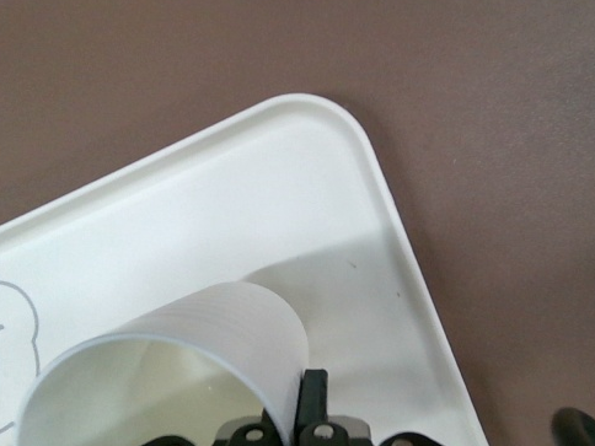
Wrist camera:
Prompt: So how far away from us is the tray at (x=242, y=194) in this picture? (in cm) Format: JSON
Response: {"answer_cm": 21.4}

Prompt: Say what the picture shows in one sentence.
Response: A white cup is tipped over a white tray on a brown surface, with black gripper parts at the cup's rim.

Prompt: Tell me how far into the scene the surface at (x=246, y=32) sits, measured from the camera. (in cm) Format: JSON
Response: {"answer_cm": 21.3}

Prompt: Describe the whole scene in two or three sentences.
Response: A white tray with rounded corners sits on a plain brown surface, with part of a grey line drawing visible at its left. A white cup, its open end facing the camera, is over the tray near the bottom of the view. Black gripper parts show along the bottom edge, and another dark object pokes in at the lower right.

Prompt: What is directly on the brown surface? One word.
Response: Tray

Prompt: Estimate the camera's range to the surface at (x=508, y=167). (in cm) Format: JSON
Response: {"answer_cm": 18.6}

